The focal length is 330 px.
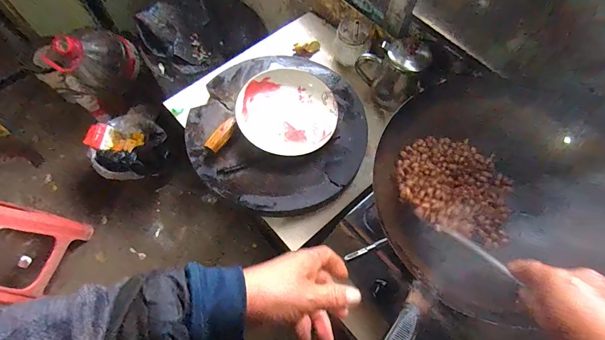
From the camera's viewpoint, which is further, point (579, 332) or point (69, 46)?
point (69, 46)

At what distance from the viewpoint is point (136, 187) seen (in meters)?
1.339

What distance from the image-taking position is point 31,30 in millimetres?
1528

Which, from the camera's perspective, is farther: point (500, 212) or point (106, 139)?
point (106, 139)

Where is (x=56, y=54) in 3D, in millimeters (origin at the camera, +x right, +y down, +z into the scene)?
(-873, -410, 1160)

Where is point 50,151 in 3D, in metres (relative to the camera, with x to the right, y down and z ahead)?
(-1.313, -0.095, 1.701)

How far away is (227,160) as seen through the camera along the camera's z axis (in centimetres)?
63.9

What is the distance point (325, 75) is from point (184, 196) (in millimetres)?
988

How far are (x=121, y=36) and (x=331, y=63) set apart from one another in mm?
1081

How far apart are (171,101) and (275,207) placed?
356 millimetres

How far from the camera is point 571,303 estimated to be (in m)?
0.280

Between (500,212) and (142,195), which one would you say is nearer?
(500,212)

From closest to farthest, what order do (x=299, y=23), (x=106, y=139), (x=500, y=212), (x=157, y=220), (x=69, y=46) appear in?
(x=500, y=212) → (x=299, y=23) → (x=69, y=46) → (x=106, y=139) → (x=157, y=220)

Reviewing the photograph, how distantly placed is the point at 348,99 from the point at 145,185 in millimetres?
1013

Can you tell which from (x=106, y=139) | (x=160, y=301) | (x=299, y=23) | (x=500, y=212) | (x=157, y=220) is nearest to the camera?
(x=160, y=301)

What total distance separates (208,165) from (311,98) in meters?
0.252

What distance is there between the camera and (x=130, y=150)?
4.213ft

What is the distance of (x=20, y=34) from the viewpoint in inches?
57.19

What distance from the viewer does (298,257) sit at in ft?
1.129

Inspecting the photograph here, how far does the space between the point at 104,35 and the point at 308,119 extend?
113.2cm

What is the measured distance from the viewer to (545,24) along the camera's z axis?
1.983ft

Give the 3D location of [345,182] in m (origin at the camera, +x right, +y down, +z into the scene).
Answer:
(0.081, 0.023, 0.623)

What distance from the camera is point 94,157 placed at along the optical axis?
4.084 ft
